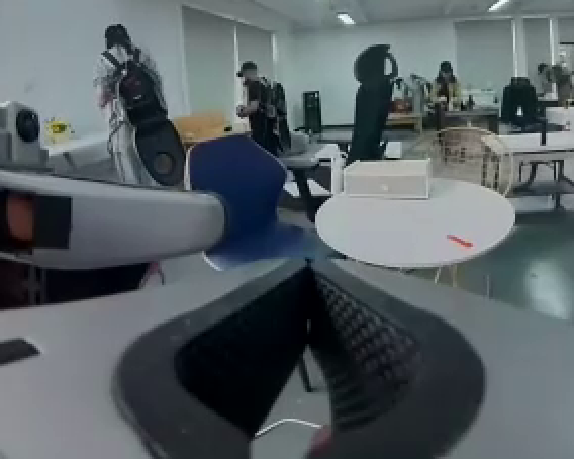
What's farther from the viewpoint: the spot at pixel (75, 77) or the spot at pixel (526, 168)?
The spot at pixel (75, 77).

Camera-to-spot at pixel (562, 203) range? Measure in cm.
190 cm.

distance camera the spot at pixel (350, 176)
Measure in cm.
87 cm.

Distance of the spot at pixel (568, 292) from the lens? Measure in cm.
119 cm.

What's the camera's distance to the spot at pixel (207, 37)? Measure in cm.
380 cm.

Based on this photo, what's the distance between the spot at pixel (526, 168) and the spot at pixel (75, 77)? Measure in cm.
380 cm.

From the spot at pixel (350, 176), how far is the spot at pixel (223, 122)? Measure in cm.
385 cm.

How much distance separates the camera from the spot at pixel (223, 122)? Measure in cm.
428 cm.

